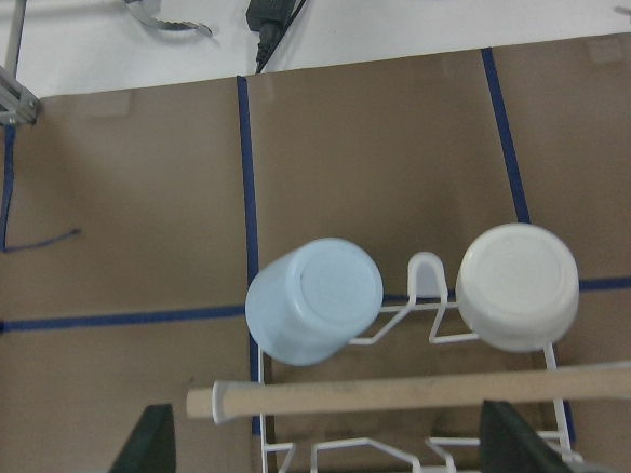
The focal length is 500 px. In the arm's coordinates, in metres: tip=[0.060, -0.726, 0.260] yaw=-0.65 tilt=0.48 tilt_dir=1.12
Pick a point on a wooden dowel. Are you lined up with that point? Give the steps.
Wooden dowel: pixel (416, 393)
Spot straight below the gripper: (333, 416)
Error right in the picture ≈ 0.040 m
Error up in the picture ≈ 0.009 m
Picture right, in the arm's axes = (cos(yaw), sin(yaw)) = (cos(-0.65), sin(-0.65)) = (0.796, -0.605)
Picture up, in the arm's axes = (-sin(yaw), cos(yaw)) = (0.605, 0.796)
Move = error right · picture right + error up · picture up = 0.040 · (0.796, -0.605) + 0.009 · (0.605, 0.796) = (0.037, -0.017) m
Target = tip + move = (0.060, -0.726) + (0.037, -0.017) = (0.097, -0.743) m
Length of the move = √(0.037² + (-0.017)²) = 0.041 m
Lined up (within 0.02 m)? 0.041 ≥ 0.02, so no
